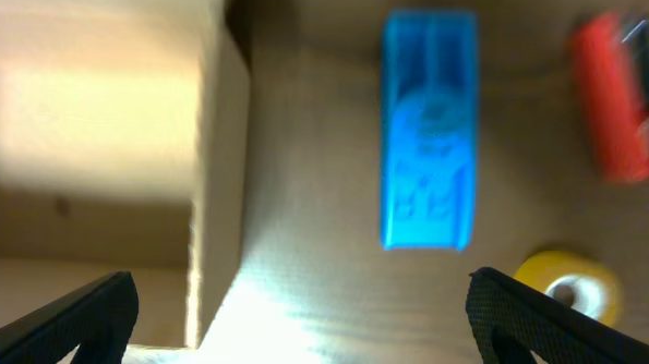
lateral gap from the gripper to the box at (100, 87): Left by 133 mm.
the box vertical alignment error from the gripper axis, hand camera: Up by 21 mm.
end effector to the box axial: 164 mm.
